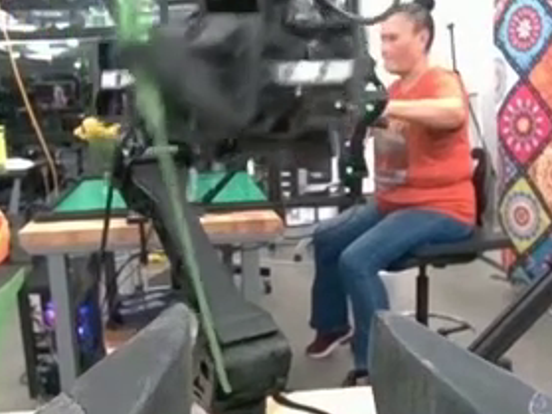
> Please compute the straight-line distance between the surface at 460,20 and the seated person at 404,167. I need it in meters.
about 1.727 meters
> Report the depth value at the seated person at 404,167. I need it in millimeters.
about 2378 millimeters
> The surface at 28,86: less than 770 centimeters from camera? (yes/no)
yes
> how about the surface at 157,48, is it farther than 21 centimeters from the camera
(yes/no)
yes
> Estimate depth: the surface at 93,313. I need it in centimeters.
about 241.7 centimeters
